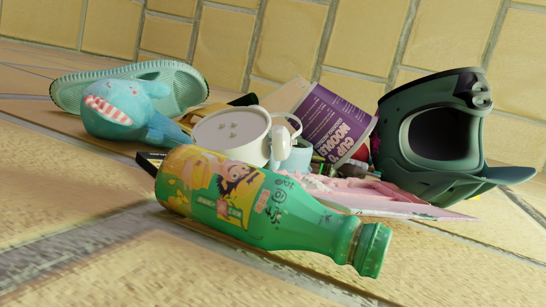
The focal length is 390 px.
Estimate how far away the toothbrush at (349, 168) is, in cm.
70.0
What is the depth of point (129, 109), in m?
0.536
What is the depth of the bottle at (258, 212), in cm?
34.8
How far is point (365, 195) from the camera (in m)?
0.497
